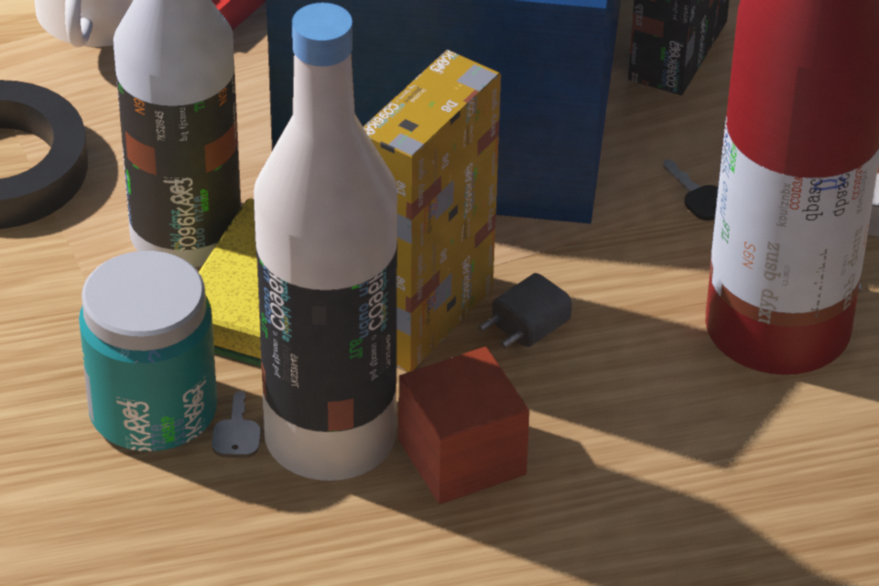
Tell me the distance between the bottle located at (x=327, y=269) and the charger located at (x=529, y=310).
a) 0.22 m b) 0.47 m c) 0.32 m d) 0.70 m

a

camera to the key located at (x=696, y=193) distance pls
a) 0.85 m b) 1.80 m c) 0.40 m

b

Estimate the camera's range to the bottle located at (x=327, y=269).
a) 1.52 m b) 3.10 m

a

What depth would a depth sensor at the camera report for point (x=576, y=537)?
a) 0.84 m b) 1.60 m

b

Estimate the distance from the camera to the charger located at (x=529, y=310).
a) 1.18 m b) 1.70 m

b

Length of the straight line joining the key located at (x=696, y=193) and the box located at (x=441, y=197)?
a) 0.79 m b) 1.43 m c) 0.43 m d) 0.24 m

d

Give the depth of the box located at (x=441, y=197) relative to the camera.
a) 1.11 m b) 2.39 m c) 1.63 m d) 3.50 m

c

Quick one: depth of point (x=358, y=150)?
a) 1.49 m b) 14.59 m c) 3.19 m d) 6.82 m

a

